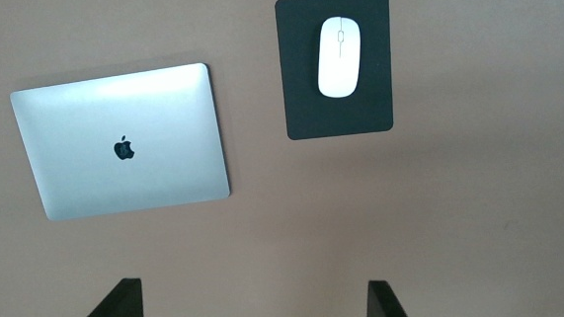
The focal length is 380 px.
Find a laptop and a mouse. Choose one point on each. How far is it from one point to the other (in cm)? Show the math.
Laptop: at (122, 143), depth ≈ 59.4 cm
Mouse: at (340, 37), depth ≈ 53.6 cm
Difference in the image plane ≈ 36.0 cm
Depth difference = 59.4 - 53.6 = 5.8 cm
Distance = sqrt(difference in the image plane^2 + depth difference^2) = sqrt(36.0^2 + 5.8^2) = 36.5 cm
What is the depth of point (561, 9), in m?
0.555
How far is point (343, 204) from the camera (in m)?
0.628
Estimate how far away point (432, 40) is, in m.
0.566
